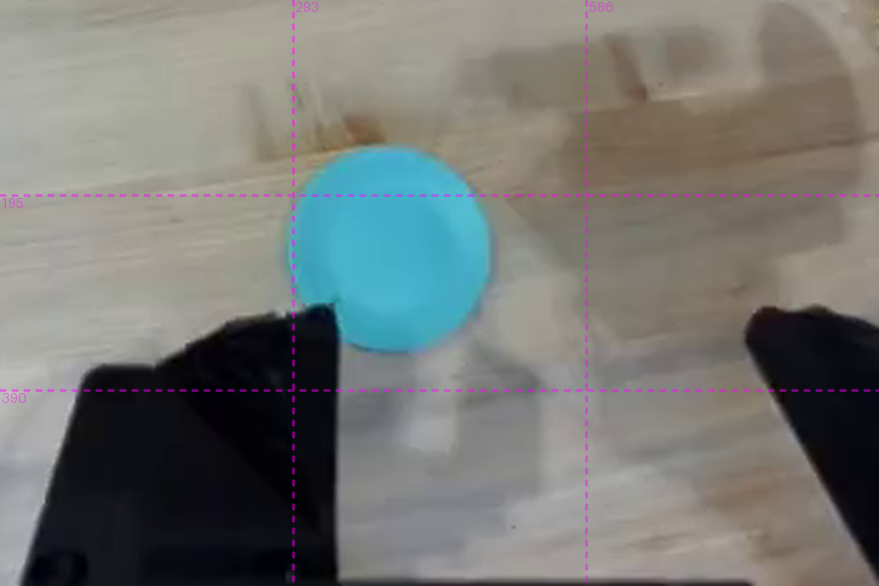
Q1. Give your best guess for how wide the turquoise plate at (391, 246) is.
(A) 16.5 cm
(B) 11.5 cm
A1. (B) 11.5 cm

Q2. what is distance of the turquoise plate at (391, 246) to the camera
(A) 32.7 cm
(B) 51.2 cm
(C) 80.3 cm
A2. (B) 51.2 cm

